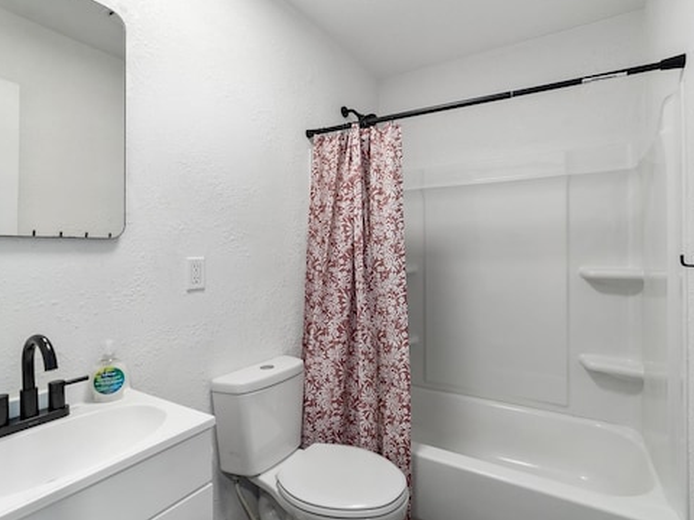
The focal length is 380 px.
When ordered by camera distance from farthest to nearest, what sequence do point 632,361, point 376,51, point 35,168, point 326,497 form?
1. point 376,51
2. point 632,361
3. point 326,497
4. point 35,168

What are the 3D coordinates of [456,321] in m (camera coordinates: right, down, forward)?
(0.69, 0.38, 2.32)

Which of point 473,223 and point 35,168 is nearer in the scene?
point 35,168

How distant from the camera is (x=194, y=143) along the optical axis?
1450 millimetres

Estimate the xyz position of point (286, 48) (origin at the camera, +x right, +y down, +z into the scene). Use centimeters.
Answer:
(-28, -103, 184)

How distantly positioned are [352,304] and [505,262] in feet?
3.21

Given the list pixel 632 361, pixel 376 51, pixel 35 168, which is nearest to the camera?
pixel 35 168

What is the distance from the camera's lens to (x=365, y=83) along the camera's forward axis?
2.45 meters

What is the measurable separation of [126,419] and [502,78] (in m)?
2.39

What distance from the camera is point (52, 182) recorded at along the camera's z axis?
3.63ft

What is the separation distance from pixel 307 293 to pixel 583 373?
152 cm

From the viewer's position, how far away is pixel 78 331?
1156 mm

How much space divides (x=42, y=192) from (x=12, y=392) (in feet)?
1.70

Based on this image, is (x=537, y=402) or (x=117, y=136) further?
(x=537, y=402)

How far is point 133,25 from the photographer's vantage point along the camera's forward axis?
127 centimetres

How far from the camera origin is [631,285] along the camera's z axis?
1.81 m

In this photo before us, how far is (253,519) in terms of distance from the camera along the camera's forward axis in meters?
1.59

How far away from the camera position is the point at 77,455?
1016 mm

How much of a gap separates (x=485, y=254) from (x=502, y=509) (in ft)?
4.20

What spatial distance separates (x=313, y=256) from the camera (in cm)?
190

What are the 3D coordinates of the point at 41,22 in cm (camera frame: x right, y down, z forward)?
(-83, -65, 109)

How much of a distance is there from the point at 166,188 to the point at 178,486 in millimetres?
919
